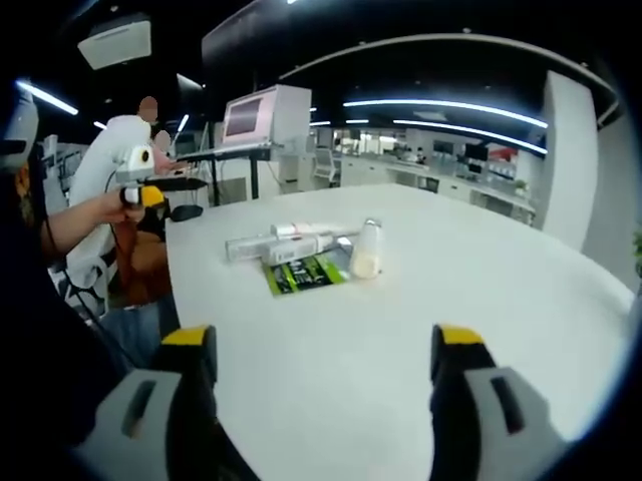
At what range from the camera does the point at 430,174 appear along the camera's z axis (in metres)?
2.253

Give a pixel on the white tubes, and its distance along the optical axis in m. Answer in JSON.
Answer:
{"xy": [292, 244], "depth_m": 0.304}

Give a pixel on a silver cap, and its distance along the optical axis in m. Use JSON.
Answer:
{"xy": [372, 222], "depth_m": 0.371}

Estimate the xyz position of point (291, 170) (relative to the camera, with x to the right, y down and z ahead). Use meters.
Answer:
(-0.623, -1.476, 4.412)

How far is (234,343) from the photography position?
0.539 ft

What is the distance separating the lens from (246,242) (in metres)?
0.303

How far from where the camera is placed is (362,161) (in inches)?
111.71

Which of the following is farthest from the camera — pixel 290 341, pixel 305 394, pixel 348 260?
pixel 348 260

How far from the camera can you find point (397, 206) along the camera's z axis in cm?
66.6

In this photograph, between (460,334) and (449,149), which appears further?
(449,149)

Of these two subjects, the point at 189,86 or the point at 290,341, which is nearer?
the point at 290,341

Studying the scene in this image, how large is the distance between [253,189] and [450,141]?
5029mm

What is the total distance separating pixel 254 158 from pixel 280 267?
0.761 m

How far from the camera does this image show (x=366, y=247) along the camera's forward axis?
1.024ft

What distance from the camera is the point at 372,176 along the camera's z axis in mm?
2780

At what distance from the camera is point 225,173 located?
72.12 inches

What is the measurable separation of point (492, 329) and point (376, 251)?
0.211 m

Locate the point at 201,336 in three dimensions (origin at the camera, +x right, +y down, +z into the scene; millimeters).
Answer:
(-61, 50, 87)

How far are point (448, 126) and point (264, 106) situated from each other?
16.614ft
